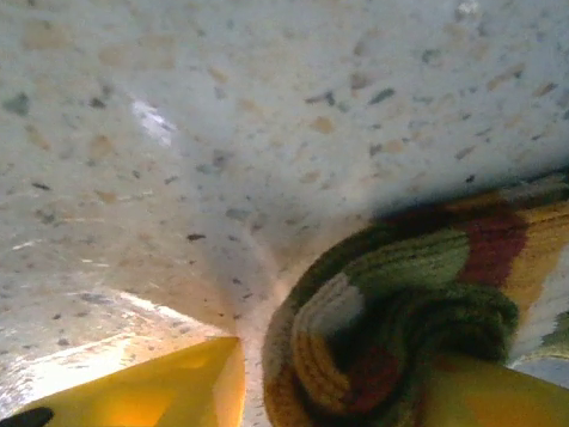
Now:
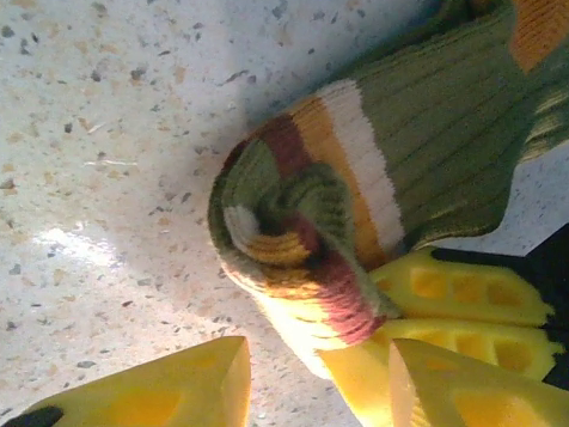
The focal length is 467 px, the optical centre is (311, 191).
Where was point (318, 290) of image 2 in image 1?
moved
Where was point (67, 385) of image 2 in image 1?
[58, 317]
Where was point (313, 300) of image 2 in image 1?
moved
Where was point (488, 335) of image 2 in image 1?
out of view
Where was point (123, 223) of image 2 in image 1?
[256, 97]
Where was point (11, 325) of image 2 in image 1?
out of view
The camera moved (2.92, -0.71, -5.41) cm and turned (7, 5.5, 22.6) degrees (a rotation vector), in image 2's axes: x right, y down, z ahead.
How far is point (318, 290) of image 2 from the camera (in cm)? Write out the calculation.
Same point in image 1: it moved, so can't triangulate
Depth: about 10.2 cm
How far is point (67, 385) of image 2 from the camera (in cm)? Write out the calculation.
Same point in image 1: (58, 317)
Lens distortion: small
Corrected for the turn = (58, 317) rotated by (-7, -5.5, -22.6) degrees = (71, 497)
Parallax in y = 497 - 385 = 112 px
Pixels from centre = 497 - 191 = 306 px
Depth = (focal length * move down - pixels from centre * move ahead) / parallax = (467 * (-0.71) - 306 * (-5.41)) / 112 = (-331.57 - (-1655.46)) / 112 = 1323.89 / 112 = 11.8 cm
